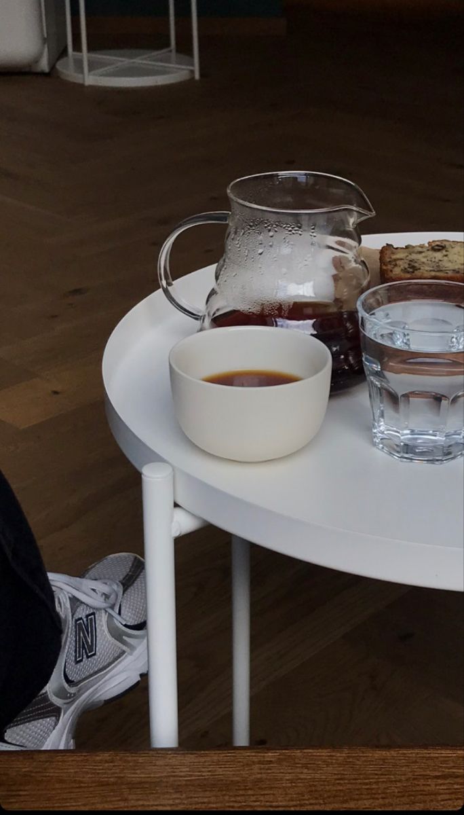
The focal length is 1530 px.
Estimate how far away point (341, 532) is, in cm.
80.6
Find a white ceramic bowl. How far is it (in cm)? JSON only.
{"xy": [249, 406], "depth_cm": 83.6}
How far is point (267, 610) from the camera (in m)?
1.446
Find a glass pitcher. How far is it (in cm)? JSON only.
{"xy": [288, 262], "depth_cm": 93.3}
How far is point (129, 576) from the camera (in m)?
1.216
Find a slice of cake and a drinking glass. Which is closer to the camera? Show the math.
Slice of cake: pixel (423, 261), depth ≈ 99.6 cm
Drinking glass: pixel (416, 368), depth ≈ 86.0 cm
Depths: 86.0 < 99.6
Closer: drinking glass
